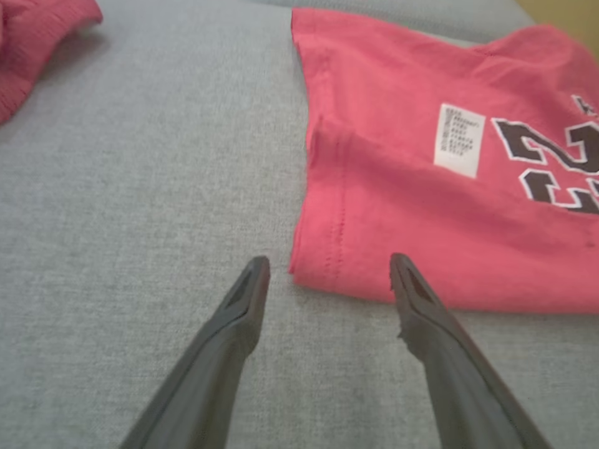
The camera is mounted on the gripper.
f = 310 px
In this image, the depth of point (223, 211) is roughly 14.8 centimetres.
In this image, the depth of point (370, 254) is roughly 12.6 centimetres.
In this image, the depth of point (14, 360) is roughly 10.9 centimetres.
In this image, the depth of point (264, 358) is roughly 11.6 centimetres.
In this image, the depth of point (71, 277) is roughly 12.6 centimetres.
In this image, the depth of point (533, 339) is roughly 12.8 centimetres.
